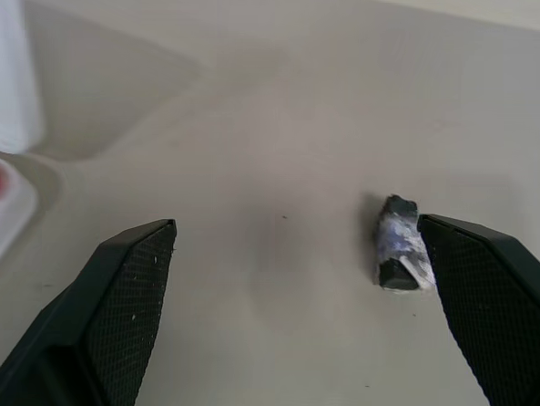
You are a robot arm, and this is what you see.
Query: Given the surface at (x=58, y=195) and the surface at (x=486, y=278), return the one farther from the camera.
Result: surface at (x=58, y=195)
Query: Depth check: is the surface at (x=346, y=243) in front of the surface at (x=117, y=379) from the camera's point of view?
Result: nope
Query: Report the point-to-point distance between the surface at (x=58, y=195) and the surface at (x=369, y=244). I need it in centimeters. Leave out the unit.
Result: 14.3
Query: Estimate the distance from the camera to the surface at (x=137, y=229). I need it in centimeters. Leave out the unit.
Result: 8.8
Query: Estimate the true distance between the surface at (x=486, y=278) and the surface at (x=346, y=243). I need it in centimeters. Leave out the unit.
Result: 9.2
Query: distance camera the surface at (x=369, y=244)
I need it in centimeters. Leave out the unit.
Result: 16.5
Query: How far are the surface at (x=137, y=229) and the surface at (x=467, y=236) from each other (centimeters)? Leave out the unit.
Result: 7.7
